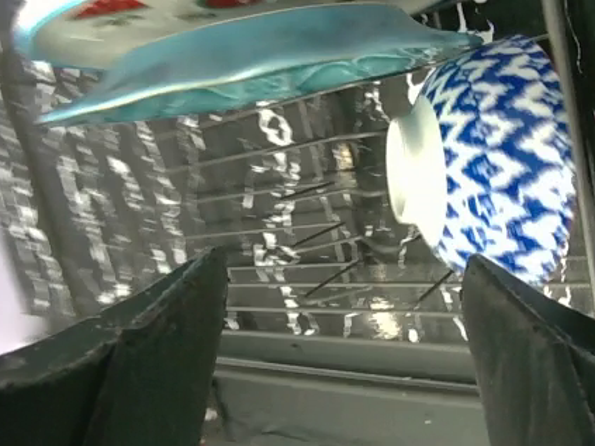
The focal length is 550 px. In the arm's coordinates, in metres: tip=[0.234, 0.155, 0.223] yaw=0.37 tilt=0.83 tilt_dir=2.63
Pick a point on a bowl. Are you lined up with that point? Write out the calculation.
Bowl: pixel (509, 162)
Going straight down, the gripper lands at: (466, 195)
Gap right in the image ≈ 0.015 m
Gap up in the image ≈ 0.014 m
Image right, in the arm's axes = (cos(yaw), sin(yaw)) = (cos(0.37), sin(0.37)) = (0.932, 0.362)
Image up, in the arm's axes = (-sin(yaw), cos(yaw)) = (-0.362, 0.932)
Move = gap right * image right + gap up * image up = 0.015 * (0.932, 0.362) + 0.014 * (-0.362, 0.932) = (0.009, 0.018) m
Goal = tip + move = (0.234, 0.155) + (0.009, 0.018) = (0.243, 0.173) m
Distance to move = sqrt(0.009^2 + 0.018^2) = 0.02012 m
Lined up (within 0.02 m)? 0.02012 >= 0.02, so no
